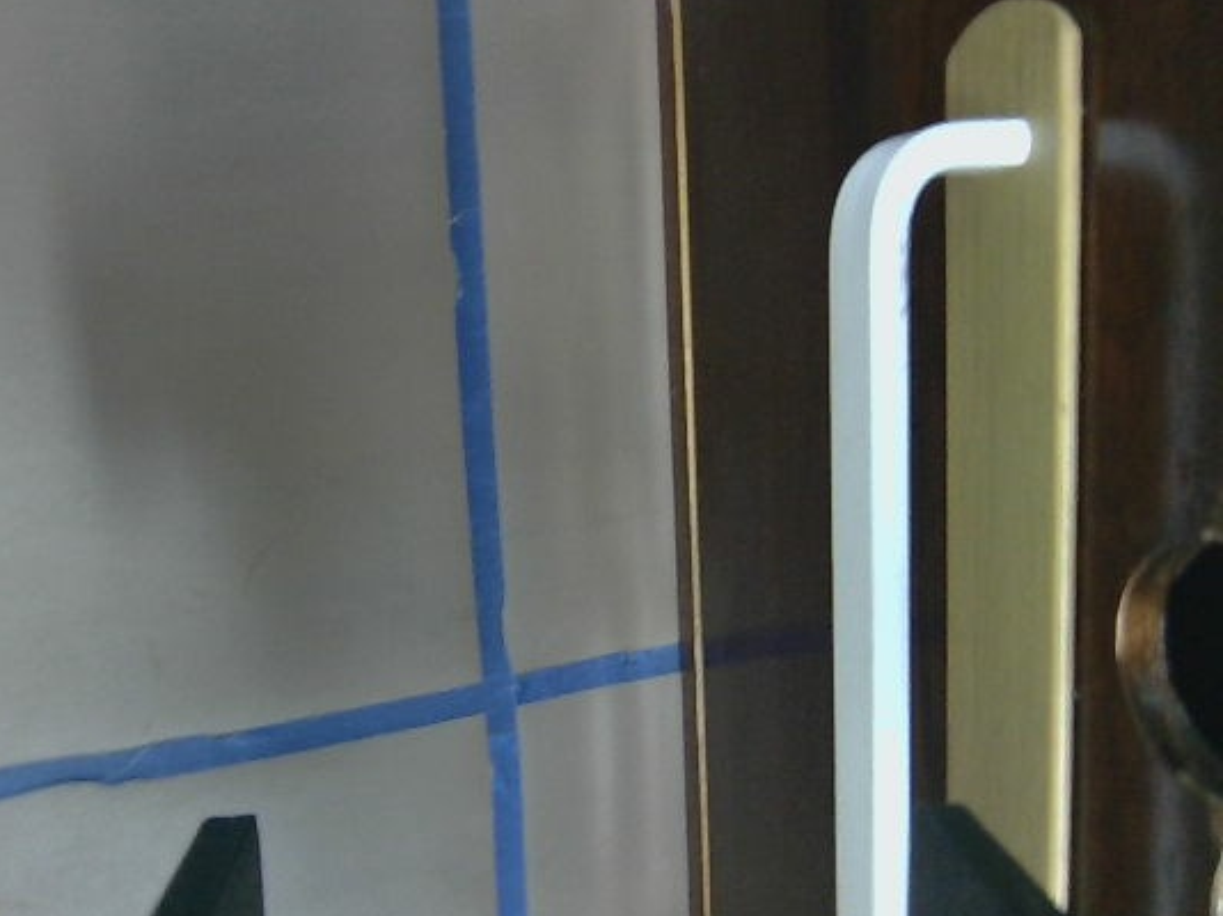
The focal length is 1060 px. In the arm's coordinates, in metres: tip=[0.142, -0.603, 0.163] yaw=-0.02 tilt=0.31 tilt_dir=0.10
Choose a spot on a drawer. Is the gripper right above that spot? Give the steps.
Drawer: at (766, 475)
Going straight down, the gripper lands at: (374, 606)
Offset right in the picture: about 0.098 m
Offset up in the picture: about 0.040 m
Picture right, in the arm's axes = (cos(yaw), sin(yaw)) = (cos(-0.02), sin(-0.02)) = (1.000, -0.020)
Picture up, in the arm's axes = (-sin(yaw), cos(yaw)) = (0.020, 1.000)
Move = offset right * picture right + offset up * picture up = 0.098 * (1.000, -0.020) + 0.040 * (0.020, 1.000) = (0.099, 0.038) m
New position = tip + move = (0.142, -0.603) + (0.099, 0.038) = (0.241, -0.565) m
Distance to move = sqrt(0.099^2 + 0.038^2) = 0.106 m
Lined up (within 0.02 m)? 0.106 >= 0.02, so no
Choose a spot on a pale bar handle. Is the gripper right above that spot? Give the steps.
Pale bar handle: at (873, 589)
Going straight down, the gripper lands at: (374, 606)
Offset right in the picture: about 0.058 m
Offset up in the picture: about 0.030 m
Picture right, in the arm's axes = (cos(yaw), sin(yaw)) = (cos(-0.02), sin(-0.02)) = (1.000, -0.020)
Picture up, in the arm's axes = (-sin(yaw), cos(yaw)) = (0.020, 1.000)
Move = offset right * picture right + offset up * picture up = 0.058 * (1.000, -0.020) + 0.030 * (0.020, 1.000) = (0.059, 0.029) m
New position = tip + move = (0.142, -0.603) + (0.059, 0.029) = (0.201, -0.574) m
Distance to move = sqrt(0.059^2 + 0.029^2) = 0.066 m
Lined up (within 0.02 m)? 0.066 >= 0.02, so no
